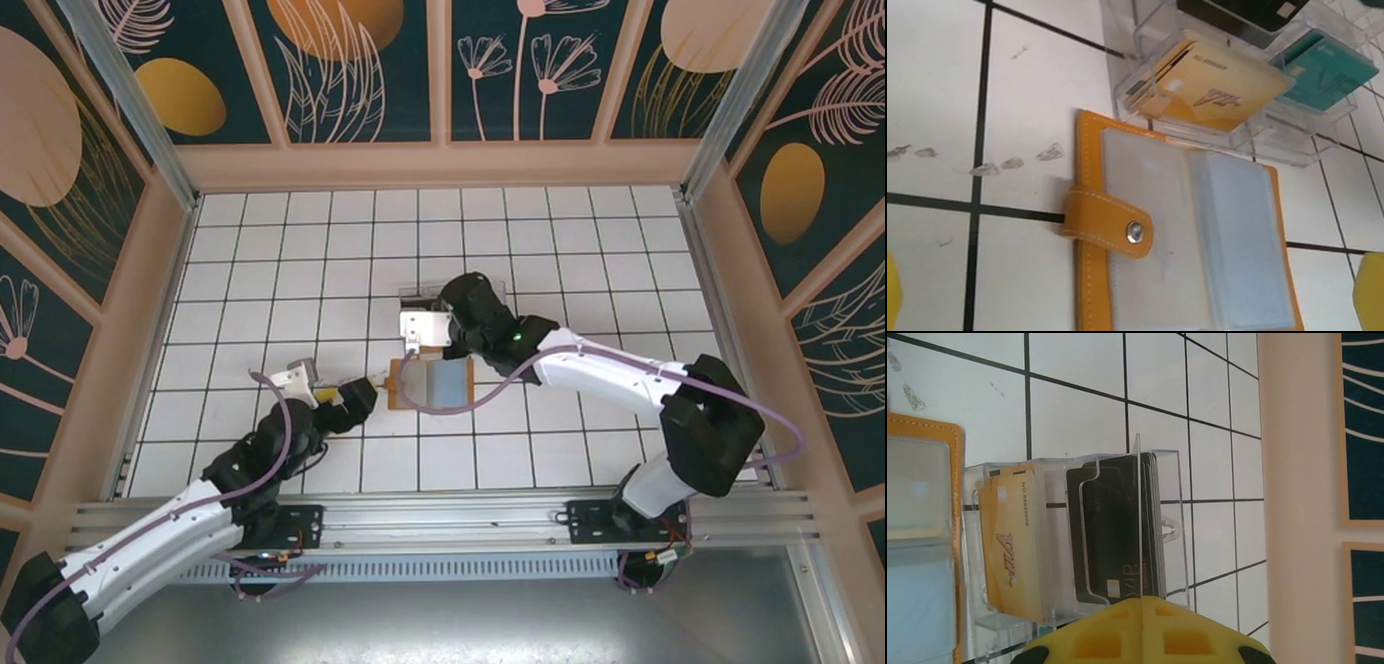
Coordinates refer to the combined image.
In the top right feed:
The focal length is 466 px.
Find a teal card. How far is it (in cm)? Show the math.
Pixel: (1323, 69)
Edge pixels: (1278, 102), (1349, 47)
Apparent span = √((1349 − 1278)² + (102 − 47)²) = 90 px
True span ≈ 5.6 cm
Distance = focal length × true span ÷ apparent span = 466 × 5.6 ÷ 90 = 29.0 cm
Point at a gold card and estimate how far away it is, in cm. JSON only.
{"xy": [1200, 88], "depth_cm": 25.4}
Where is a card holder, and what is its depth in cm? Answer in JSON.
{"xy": [1176, 249], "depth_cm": 22.2}
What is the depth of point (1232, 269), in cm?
24.1
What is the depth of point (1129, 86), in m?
0.247
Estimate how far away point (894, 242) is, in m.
0.152
